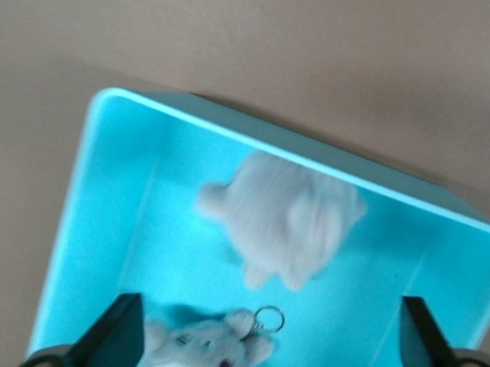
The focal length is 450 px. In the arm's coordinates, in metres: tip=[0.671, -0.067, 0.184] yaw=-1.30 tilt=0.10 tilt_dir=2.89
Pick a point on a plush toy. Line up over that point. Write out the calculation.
Plush toy: at (287, 215)
Spot straight below the gripper: (291, 224)
Offset right in the image: about -0.003 m
Offset up in the image: about 0.007 m
Image right, in the arm's axes = (cos(yaw), sin(yaw)) = (cos(-1.30), sin(-1.30)) = (0.267, -0.964)
Image up, in the arm's axes = (-sin(yaw), cos(yaw)) = (0.964, 0.267)
Move = offset right * image right + offset up * image up = -0.003 * (0.267, -0.964) + 0.007 * (0.964, 0.267) = (0.006, 0.005) m
Target = tip + move = (0.671, -0.067) + (0.006, 0.005) = (0.677, -0.062) m
Length of the move = sqrt(0.006^2 + 0.005^2) = 0.008 m
Lined up before the move (within 0.02 m)? 0.008 < 0.02, so yes
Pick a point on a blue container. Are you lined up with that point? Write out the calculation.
Blue container: at (133, 235)
Spot straight below the gripper: (291, 224)
Offset right in the image: about -0.133 m
Offset up in the image: about -0.034 m
Image right, in the arm's axes = (cos(yaw), sin(yaw)) = (cos(-1.30), sin(-1.30)) = (0.267, -0.964)
Image up, in the arm's axes = (-sin(yaw), cos(yaw)) = (0.964, 0.267)
Move = offset right * image right + offset up * image up = -0.133 * (0.267, -0.964) + (-0.034) * (0.964, 0.267) = (-0.068, 0.119) m
Target = tip + move = (0.671, -0.067) + (-0.068, 0.119) = (0.603, 0.052) m
Length of the move = sqrt((-0.068)^2 + 0.119^2) = 0.137 m
Lined up (within 0.02 m)? 0.137 >= 0.02, so no
